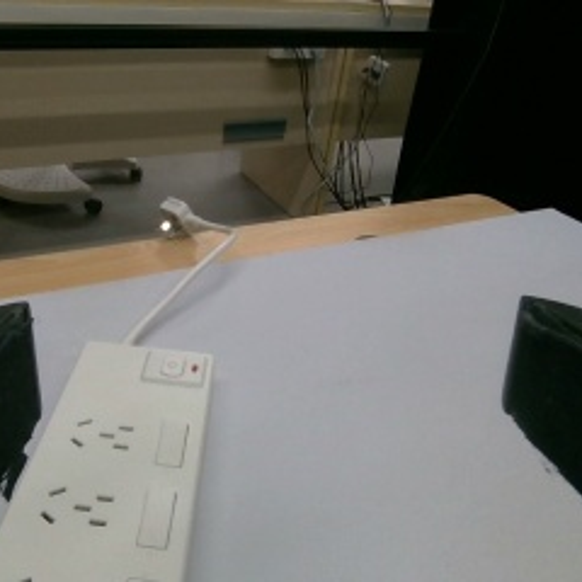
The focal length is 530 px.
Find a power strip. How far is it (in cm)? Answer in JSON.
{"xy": [95, 525], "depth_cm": 24.0}
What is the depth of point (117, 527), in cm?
24.0
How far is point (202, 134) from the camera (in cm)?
153.1
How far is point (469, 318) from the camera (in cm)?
44.0
